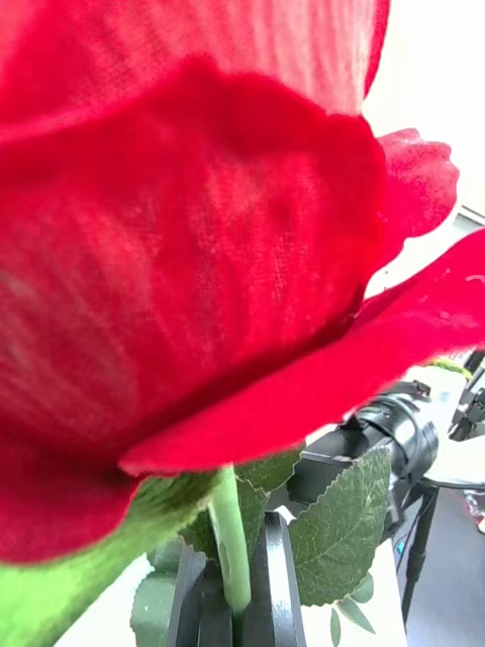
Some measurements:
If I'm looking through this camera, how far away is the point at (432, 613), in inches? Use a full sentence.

From the lens, the point at (432, 613) is about 64.5in away.

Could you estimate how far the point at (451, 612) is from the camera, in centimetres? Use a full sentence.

The distance from the camera to the point at (451, 612) is 168.3cm.

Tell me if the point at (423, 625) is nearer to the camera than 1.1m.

Nope.

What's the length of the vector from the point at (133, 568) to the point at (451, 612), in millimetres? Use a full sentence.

The direct distance between the point at (133, 568) and the point at (451, 612) works out to 1871mm.

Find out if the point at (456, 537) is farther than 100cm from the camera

Yep.

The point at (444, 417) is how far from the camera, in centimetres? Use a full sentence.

The point at (444, 417) is at a depth of 40.8cm.

